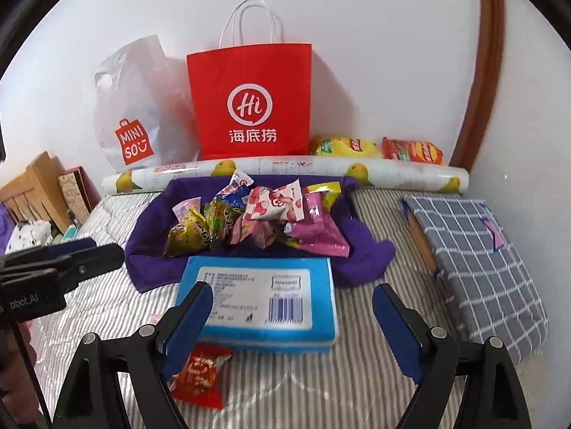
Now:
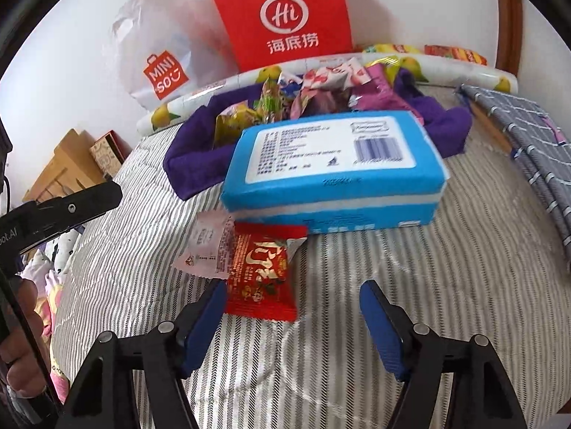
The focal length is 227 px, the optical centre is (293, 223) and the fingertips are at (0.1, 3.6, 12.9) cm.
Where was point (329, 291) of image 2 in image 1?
[245, 394]
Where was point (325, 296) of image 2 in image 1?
[242, 397]
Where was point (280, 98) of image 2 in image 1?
[225, 217]
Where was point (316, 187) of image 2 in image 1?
[235, 335]
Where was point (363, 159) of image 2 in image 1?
[271, 319]
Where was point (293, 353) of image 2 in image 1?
out of view
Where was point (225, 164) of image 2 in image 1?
[173, 275]
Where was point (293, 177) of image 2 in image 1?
[220, 325]
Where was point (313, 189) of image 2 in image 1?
[233, 336]
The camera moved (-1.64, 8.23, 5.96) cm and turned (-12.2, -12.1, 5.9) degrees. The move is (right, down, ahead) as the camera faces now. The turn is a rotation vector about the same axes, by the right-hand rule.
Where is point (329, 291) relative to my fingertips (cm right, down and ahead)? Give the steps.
Match in image 1: (245, 394)
Lens distortion: too large to triangulate
Depth by eye ≈ 15.0 cm
Right of the camera ≈ 2.5 cm
Down from the camera ≈ 4.7 cm
From the fingertips = (right, down, depth) - fingertips = (2.5, 4.7, 15.0) - (0.1, 3.6, 12.9) = (2.4, 1.1, 2.1) cm
Would closing now pinch that exact spot? no
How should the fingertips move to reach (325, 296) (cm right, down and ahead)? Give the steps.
Match in image 1: (242, 397)
Lens distortion: too large to triangulate
Depth by eye ≈ 14.9 cm
Right of the camera ≈ 2.2 cm
Down from the camera ≈ 5.0 cm
From the fingertips = (right, down, depth) - fingertips = (2.2, 5.0, 14.9) - (0.1, 3.6, 12.9) = (2.1, 1.4, 2.0) cm
Would closing now pinch that exact spot? no
